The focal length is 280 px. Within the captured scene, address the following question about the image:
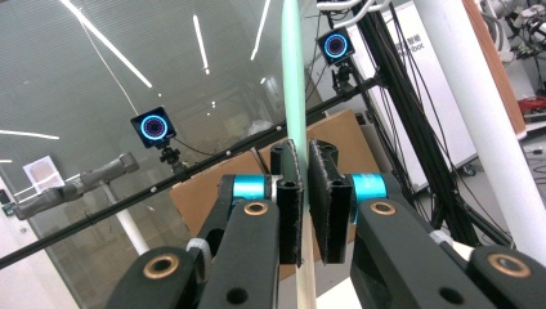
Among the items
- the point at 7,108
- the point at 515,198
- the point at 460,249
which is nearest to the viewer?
the point at 515,198

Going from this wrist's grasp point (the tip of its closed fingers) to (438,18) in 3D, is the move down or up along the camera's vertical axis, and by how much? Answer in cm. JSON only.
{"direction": "up", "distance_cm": 7.6}

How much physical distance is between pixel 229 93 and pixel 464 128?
6.900ft

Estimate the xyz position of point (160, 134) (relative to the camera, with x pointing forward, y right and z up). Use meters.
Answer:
(1.095, -0.444, 0.075)

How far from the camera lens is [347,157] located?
208.3 cm

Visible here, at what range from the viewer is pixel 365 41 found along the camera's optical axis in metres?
1.352

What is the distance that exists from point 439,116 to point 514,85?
2.676ft

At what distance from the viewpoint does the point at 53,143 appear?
2.492m

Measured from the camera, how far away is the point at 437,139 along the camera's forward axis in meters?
1.325

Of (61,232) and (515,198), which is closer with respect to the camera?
(515,198)

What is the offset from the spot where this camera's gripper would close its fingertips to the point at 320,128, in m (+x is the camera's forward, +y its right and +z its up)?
(1.952, 0.333, 0.196)

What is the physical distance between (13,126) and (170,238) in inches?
66.25

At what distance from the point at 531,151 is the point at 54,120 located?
12.804 ft

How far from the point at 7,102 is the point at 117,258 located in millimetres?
1671

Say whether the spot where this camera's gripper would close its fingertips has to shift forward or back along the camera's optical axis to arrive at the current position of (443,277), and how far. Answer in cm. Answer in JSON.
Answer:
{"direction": "back", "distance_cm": 6.5}

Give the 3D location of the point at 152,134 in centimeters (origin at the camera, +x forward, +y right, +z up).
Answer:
(108.5, -47.0, 7.5)

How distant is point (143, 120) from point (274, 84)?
2010mm

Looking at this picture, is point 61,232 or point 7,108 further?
point 7,108

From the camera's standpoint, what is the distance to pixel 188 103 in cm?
275.5

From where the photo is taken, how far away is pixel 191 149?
2.752 metres

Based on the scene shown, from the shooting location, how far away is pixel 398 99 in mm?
1338

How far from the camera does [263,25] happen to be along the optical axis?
2864 millimetres

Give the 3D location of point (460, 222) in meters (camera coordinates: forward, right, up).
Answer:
(1.311, 0.882, -0.323)

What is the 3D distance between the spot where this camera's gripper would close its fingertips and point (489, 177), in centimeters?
12.4

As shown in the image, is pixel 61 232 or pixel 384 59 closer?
pixel 61 232

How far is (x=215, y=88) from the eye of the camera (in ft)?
9.186

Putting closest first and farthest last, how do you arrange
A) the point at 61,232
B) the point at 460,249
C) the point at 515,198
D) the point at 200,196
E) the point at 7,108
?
the point at 515,198 → the point at 460,249 → the point at 61,232 → the point at 200,196 → the point at 7,108
